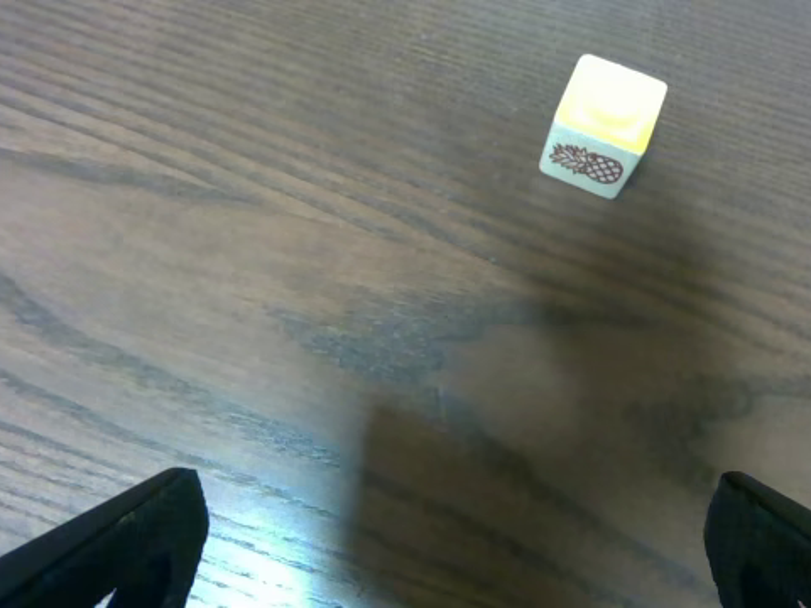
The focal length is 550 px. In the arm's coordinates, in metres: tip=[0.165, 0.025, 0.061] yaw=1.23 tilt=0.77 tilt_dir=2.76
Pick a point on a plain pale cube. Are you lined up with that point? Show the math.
Plain pale cube: pixel (610, 102)
Going straight down, the gripper lands at: (439, 492)
Offset right in the image: about 0.051 m
Offset up in the image: about 0.116 m
Image right, in the arm's axes = (cos(yaw), sin(yaw)) = (cos(1.23), sin(1.23)) = (0.334, 0.942)
Image up, in the arm's axes = (-sin(yaw), cos(yaw)) = (-0.942, 0.334)
Move = offset right * image right + offset up * image up = 0.051 * (0.334, 0.942) + 0.116 * (-0.942, 0.334) = (-0.092, 0.087) m
Target = tip + move = (0.165, 0.025) + (-0.092, 0.087) = (0.073, 0.112) m
Length of the move = sqrt((-0.092)^2 + 0.087^2) = 0.127 m
Lined up (within 0.02 m)? 0.127 >= 0.02, so no
